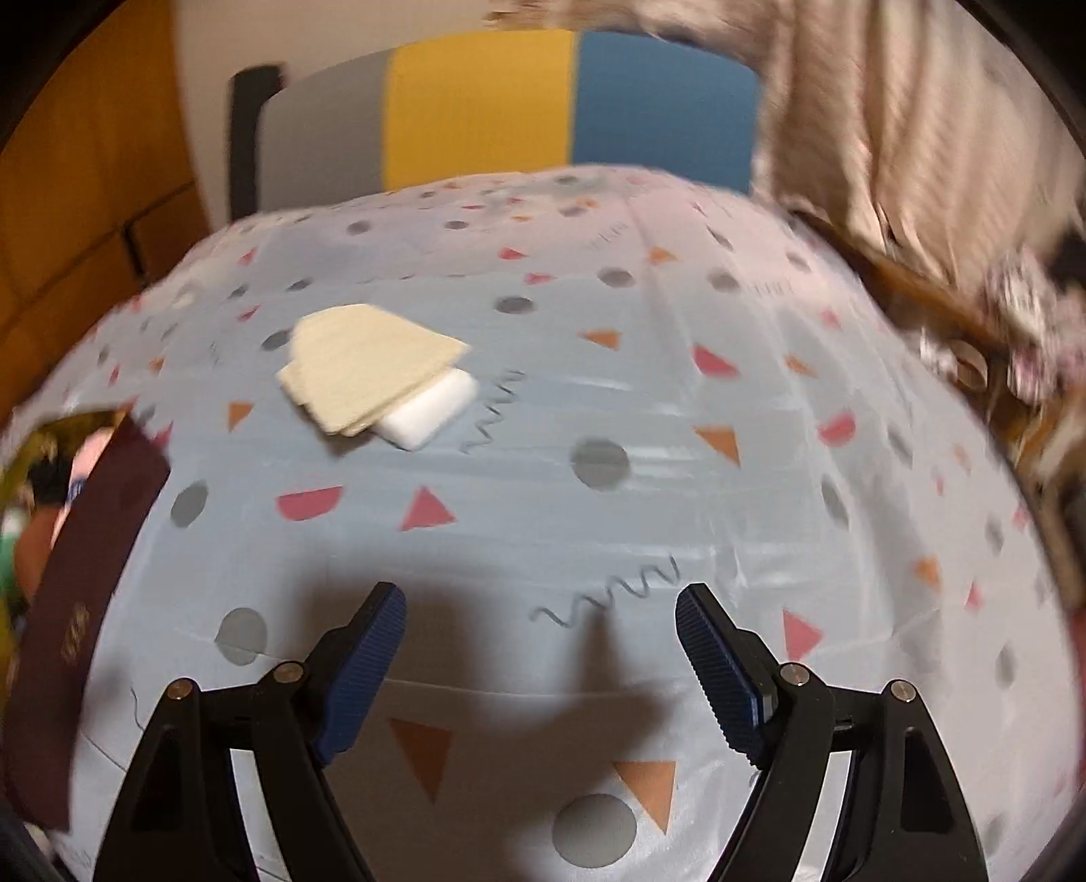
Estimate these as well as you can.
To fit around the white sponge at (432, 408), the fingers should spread 2 centimetres.
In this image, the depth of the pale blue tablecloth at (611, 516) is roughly 20 centimetres.
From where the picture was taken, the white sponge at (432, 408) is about 21 centimetres away.
